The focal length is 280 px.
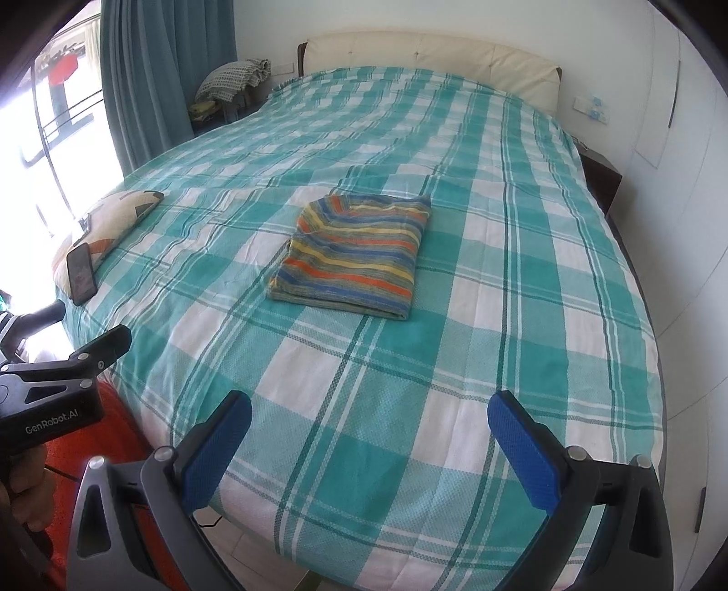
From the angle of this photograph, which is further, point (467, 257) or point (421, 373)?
point (467, 257)

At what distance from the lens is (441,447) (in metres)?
0.247

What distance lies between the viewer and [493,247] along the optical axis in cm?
42.2

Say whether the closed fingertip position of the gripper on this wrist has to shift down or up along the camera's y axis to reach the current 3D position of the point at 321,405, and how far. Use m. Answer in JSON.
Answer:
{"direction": "down", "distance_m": 0.061}

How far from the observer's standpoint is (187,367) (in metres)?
0.303

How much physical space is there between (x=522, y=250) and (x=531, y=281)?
2.78 inches

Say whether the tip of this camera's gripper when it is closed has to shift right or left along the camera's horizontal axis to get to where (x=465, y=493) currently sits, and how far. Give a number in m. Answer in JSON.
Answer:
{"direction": "right", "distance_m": 0.093}

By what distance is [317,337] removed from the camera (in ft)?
1.073

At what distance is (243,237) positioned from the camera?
460mm

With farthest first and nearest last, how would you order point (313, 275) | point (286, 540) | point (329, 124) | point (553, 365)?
point (329, 124), point (313, 275), point (553, 365), point (286, 540)

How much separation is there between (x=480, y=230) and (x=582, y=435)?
364mm

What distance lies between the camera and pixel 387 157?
0.667 metres

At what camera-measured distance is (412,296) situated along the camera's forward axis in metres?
0.364

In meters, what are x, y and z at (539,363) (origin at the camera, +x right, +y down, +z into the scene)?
(0.214, 0.064, 0.296)

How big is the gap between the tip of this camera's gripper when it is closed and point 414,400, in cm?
16.7

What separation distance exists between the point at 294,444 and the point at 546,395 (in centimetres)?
28.4

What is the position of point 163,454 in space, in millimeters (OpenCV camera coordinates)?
(-67, 47, 65)

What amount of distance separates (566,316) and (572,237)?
0.222m

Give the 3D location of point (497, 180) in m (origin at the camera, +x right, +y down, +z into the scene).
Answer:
(0.327, -0.328, 0.590)

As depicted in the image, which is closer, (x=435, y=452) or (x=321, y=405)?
(x=435, y=452)

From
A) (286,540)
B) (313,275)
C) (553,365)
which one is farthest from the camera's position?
(313,275)

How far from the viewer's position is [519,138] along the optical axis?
0.899 metres

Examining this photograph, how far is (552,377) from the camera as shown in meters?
0.281

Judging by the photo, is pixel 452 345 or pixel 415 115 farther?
pixel 415 115

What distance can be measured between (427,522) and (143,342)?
0.442 meters

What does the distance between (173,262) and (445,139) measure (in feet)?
2.979

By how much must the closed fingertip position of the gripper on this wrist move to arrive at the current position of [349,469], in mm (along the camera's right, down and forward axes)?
(-18, 115, 108)
